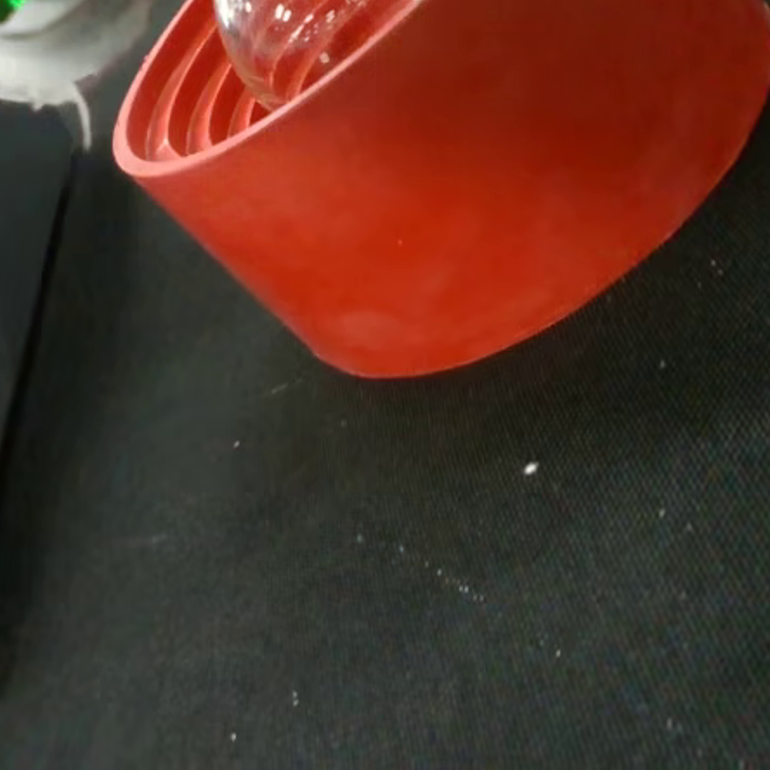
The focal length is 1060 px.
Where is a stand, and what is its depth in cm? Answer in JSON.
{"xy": [489, 165], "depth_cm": 13.6}
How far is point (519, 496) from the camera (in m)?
0.135
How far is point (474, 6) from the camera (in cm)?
12.5
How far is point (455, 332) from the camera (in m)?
0.155
